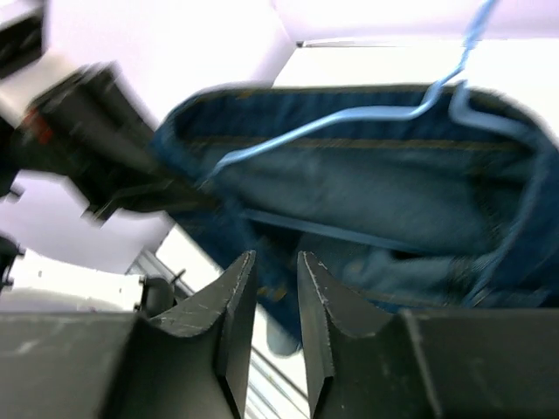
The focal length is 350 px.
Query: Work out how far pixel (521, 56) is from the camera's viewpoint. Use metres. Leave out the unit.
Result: 0.595
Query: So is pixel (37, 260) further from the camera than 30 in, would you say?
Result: no
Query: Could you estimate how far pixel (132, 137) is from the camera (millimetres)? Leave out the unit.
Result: 240
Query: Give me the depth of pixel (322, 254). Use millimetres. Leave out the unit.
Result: 294
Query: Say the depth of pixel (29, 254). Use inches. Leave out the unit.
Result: 20.3
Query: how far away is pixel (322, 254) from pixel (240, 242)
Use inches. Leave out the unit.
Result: 2.8
